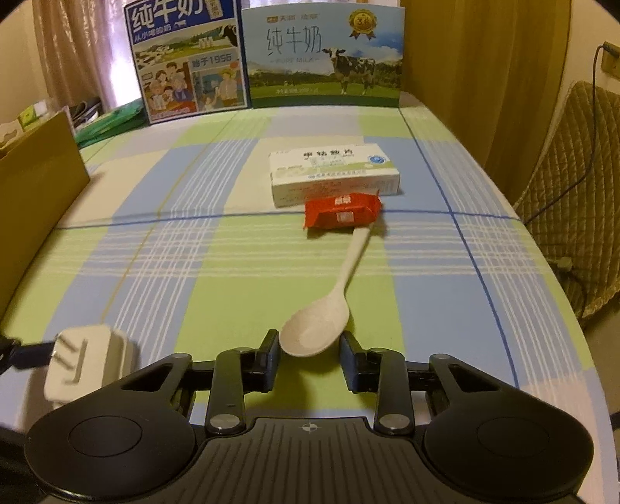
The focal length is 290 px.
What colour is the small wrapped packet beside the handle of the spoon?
The small wrapped packet is red.
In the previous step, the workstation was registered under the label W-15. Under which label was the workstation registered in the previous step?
Label W-15
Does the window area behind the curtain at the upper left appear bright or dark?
Bright
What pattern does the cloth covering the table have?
The cloth has a plaid pattern of crossing stripes and lines.
distance the white spoon located at (329,310) and the red packet located at (342,212)
Use cm. Leave out the unit.
9.3
